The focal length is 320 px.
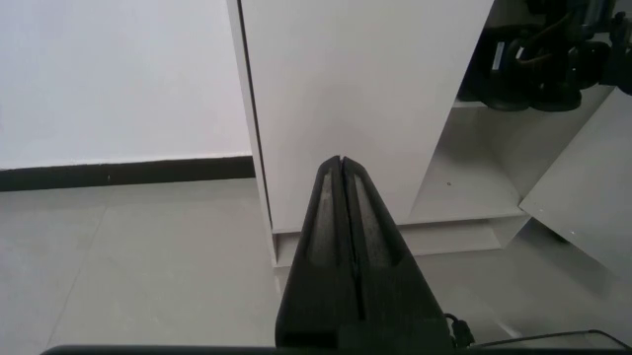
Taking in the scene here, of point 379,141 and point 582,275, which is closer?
point 379,141

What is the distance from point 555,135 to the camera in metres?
0.478

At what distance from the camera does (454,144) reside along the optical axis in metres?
0.640

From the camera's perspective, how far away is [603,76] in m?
0.313

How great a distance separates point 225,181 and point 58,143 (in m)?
0.328

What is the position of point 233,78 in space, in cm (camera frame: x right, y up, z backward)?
(-14.0, 18.0, -56.3)

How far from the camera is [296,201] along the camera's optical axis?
0.449 metres

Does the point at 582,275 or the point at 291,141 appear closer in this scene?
the point at 291,141

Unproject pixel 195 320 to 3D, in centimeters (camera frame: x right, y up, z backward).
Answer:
(-20.2, -24.1, -54.2)

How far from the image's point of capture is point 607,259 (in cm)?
46.1

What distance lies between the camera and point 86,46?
504mm

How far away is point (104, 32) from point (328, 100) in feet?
1.323

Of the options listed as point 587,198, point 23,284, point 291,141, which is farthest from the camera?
point 23,284

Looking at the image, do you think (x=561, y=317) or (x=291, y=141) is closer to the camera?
(x=291, y=141)

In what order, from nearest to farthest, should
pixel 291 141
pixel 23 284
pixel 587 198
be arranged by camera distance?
pixel 291 141, pixel 587 198, pixel 23 284

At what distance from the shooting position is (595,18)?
11.34 inches

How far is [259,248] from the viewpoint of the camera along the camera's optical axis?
0.629m

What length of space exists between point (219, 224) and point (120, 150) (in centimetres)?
25.1

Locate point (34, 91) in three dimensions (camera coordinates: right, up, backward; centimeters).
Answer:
(-48.2, 15.4, -54.5)

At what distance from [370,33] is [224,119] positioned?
40.4 centimetres

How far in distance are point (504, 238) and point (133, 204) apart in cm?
77.6

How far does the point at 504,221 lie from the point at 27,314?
2.927 ft

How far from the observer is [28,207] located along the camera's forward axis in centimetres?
66.4
